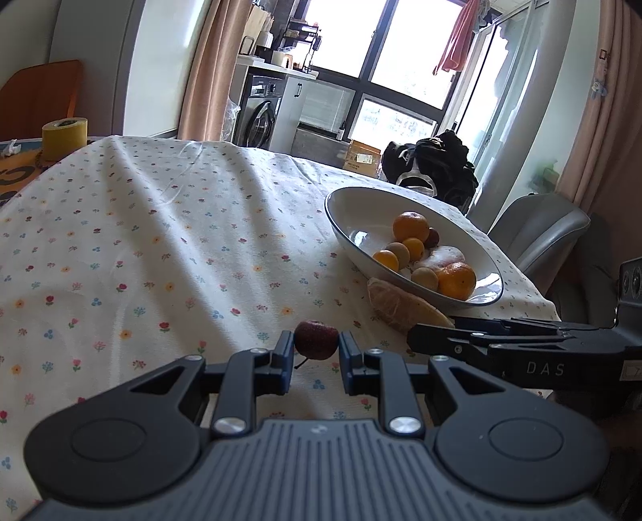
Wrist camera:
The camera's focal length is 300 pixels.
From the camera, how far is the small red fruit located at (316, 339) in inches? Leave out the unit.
5.5

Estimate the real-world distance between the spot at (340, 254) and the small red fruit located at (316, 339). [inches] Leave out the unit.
6.2

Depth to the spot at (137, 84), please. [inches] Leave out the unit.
26.8

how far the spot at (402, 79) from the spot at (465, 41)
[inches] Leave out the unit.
34.2

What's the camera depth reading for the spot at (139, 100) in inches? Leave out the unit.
28.6

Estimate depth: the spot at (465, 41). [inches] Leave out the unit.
57.6

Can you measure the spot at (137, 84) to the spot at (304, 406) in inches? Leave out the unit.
39.7

